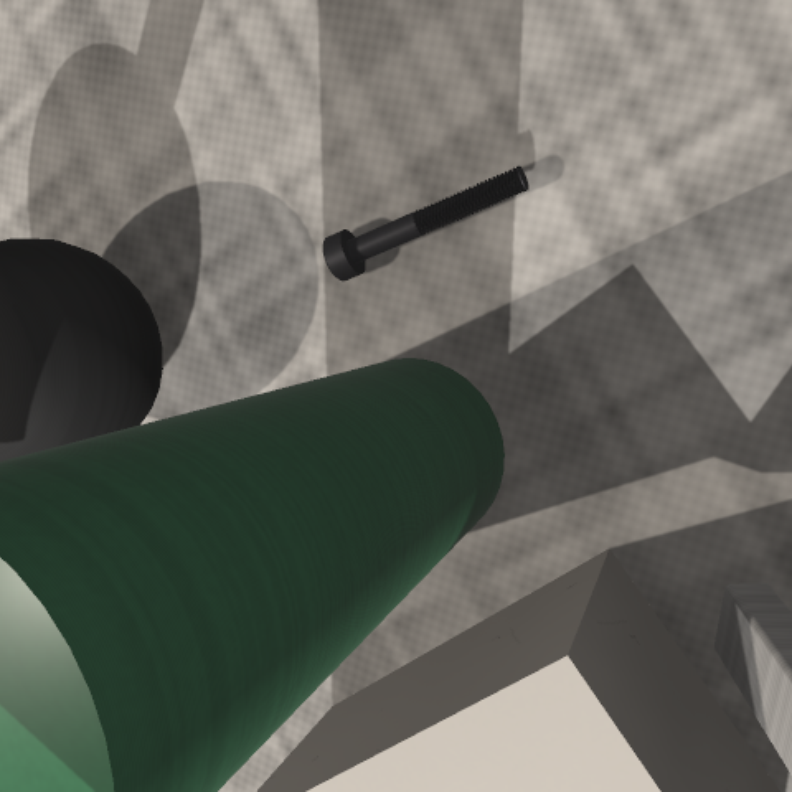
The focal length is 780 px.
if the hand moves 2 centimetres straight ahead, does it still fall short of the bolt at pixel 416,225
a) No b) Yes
b
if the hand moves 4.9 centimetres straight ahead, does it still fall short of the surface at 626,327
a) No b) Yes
a
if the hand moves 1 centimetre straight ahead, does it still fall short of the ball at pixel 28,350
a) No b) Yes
b
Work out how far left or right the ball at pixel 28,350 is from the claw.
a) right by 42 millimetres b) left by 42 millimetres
b
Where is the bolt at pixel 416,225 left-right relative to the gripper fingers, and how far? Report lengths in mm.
Right by 15 millimetres
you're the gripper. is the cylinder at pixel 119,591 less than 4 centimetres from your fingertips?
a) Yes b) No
b
